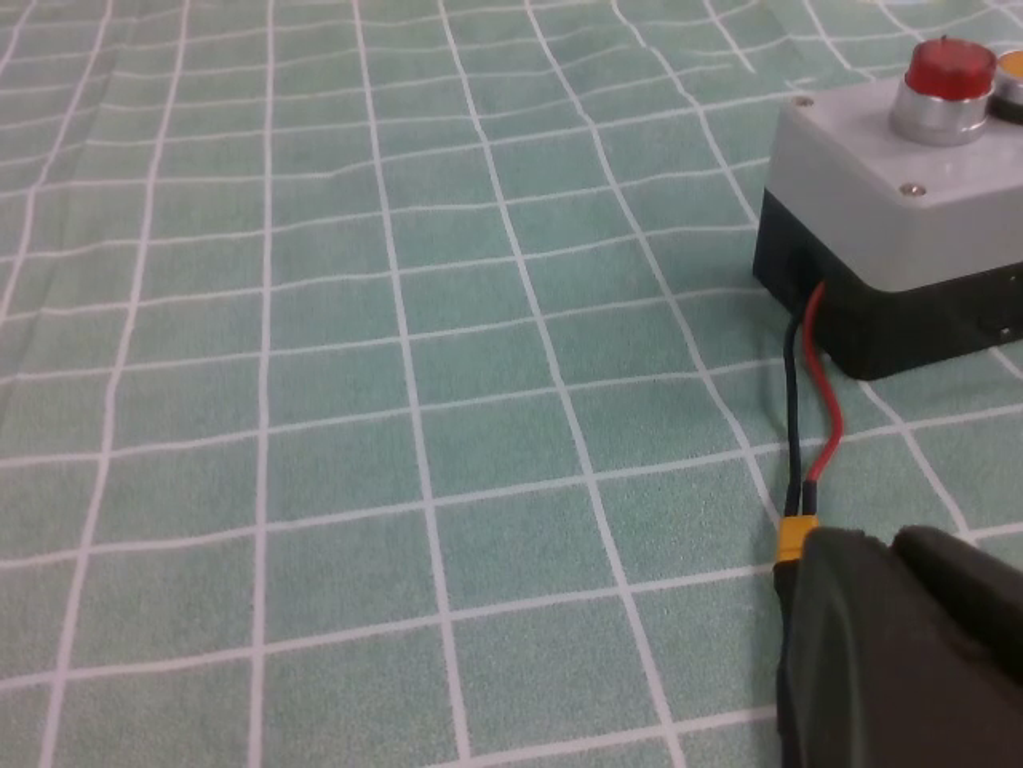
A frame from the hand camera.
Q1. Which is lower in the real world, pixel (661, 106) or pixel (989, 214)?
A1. Pixel (661, 106) is lower.

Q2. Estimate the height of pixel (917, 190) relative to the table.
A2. It's 6.4 cm up.

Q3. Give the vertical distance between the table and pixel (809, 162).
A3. It's 5.6 cm up.

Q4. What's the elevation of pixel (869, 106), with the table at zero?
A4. It's 6.5 cm up.

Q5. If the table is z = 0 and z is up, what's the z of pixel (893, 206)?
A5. Its height is 6.2 cm.

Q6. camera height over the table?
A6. It's 21.5 cm up.

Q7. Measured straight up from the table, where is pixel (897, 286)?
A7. Its height is 3.6 cm.

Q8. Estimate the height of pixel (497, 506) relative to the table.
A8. Its height is 0.0 cm.

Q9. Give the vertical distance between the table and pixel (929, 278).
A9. It's 3.7 cm up.

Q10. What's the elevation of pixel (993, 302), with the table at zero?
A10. It's 2.0 cm up.

